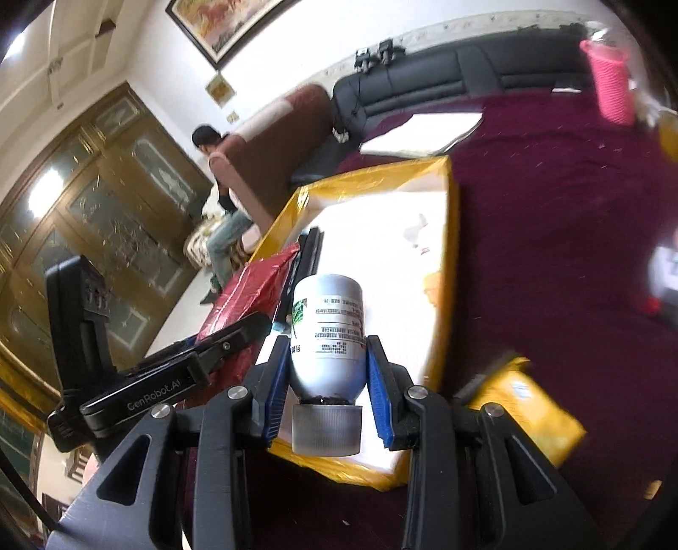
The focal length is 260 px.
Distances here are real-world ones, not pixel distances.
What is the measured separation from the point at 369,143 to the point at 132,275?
2.783 meters

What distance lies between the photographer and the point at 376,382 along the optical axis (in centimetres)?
8.5

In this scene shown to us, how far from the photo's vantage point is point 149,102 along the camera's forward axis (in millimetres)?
2008

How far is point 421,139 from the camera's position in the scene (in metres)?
0.372

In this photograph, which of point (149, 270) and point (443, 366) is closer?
point (443, 366)

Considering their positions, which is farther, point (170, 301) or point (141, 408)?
point (170, 301)

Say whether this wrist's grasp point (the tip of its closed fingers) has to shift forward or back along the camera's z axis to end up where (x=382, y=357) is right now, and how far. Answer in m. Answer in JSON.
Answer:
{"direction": "back", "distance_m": 0.034}

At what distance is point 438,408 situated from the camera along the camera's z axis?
6.6 centimetres

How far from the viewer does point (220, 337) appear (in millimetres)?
143

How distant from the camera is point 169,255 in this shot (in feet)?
8.315

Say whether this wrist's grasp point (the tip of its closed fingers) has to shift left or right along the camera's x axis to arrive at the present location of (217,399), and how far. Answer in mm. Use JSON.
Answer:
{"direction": "left", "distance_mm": 36}

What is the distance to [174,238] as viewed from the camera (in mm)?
2566

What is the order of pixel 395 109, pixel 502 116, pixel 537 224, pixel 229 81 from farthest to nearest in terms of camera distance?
pixel 229 81 → pixel 395 109 → pixel 502 116 → pixel 537 224

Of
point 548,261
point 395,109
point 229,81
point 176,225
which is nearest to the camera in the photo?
point 548,261

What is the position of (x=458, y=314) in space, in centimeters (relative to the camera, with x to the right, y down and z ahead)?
(10.0, 2.8, 17.8)

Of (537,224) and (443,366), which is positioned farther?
(537,224)

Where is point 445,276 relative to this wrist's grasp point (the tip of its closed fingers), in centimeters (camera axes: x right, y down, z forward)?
(7.9, -3.7, 3.4)

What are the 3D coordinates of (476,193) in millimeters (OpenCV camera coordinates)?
(166, -93, 242)

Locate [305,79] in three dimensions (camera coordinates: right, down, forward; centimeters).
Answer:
(-14.7, -140.7, 145.4)

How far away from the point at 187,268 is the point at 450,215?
301.2 centimetres

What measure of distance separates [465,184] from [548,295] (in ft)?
0.570

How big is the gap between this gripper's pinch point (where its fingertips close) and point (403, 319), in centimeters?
9.0

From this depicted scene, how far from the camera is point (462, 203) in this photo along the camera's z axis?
0.247 metres

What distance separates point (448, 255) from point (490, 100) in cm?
46.9

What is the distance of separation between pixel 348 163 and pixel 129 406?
1.563 feet

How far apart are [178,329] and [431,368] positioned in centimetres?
247.8

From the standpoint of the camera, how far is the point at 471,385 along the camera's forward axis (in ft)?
0.446
